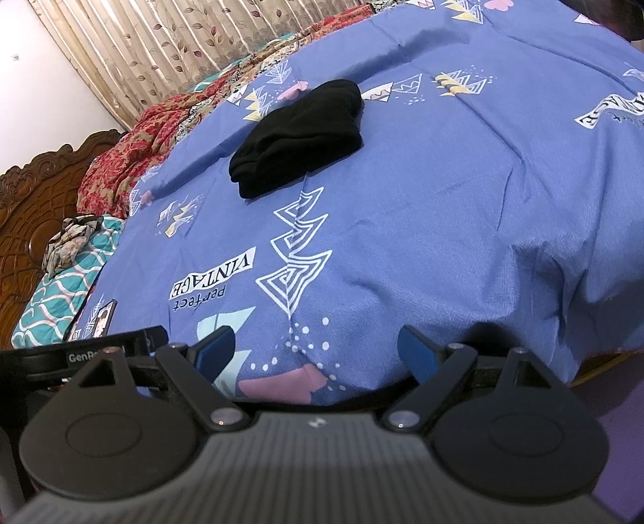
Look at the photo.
Question: Which is further off, pixel (x=270, y=50) or pixel (x=284, y=288)? Answer in JSON.
Answer: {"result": "pixel (x=270, y=50)"}

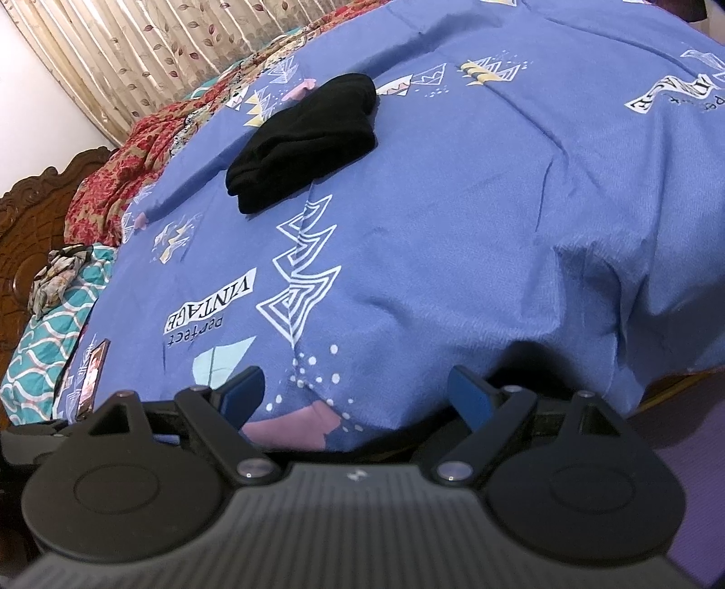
Question: Which is further off, pixel (x=169, y=217) or pixel (x=195, y=315)? Answer in JSON.
Answer: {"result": "pixel (x=169, y=217)"}

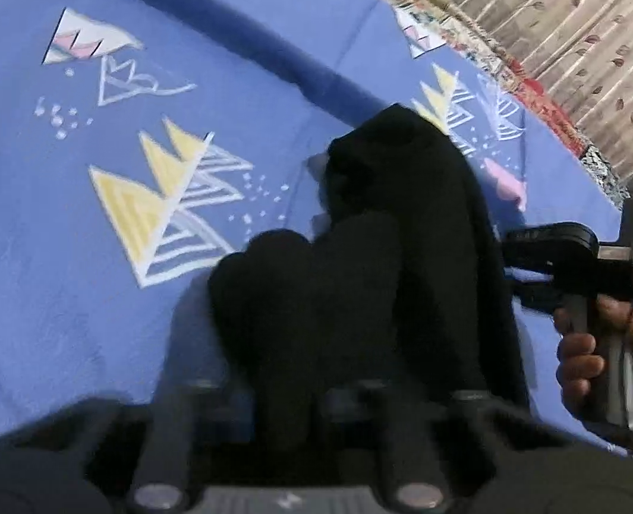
Question: Which is further off, pixel (x=84, y=60) or pixel (x=289, y=26)? Answer in JSON.
Answer: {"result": "pixel (x=289, y=26)"}

